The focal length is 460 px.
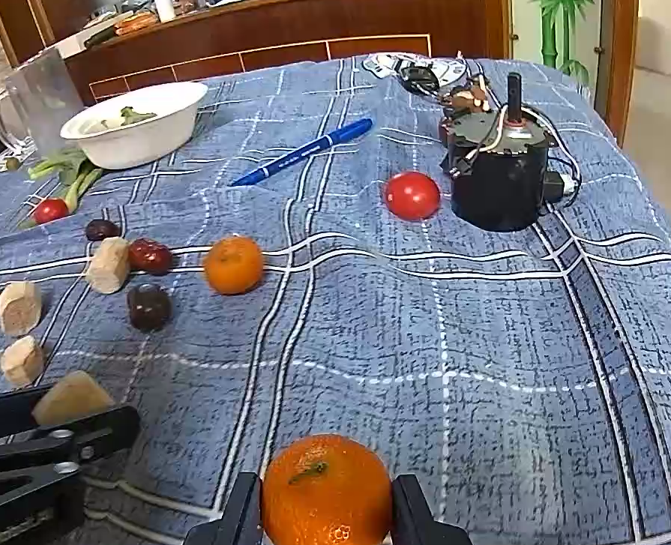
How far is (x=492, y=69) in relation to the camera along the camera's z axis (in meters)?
0.486

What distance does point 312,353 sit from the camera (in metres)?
0.203

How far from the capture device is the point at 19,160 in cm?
56.6

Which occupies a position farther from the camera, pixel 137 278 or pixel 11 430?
pixel 137 278

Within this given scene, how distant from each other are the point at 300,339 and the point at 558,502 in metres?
0.132

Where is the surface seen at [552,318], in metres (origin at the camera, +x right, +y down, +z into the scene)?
(0.103, 0.018, 0.200)

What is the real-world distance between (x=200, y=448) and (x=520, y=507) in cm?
12.8

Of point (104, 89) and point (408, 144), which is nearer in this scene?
point (408, 144)

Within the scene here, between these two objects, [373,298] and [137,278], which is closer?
[373,298]

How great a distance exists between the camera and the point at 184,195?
0.339 meters

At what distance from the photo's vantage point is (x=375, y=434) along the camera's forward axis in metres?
0.166

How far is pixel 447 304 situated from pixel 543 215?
9.3cm

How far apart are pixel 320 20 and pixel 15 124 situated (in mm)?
610

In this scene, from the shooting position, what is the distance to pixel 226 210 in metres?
0.310

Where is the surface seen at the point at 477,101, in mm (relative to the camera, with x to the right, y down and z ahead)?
(118, -149, 359)

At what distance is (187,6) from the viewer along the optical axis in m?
0.996

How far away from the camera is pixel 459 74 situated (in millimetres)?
481

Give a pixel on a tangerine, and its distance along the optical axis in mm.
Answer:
[328,499], 97 mm
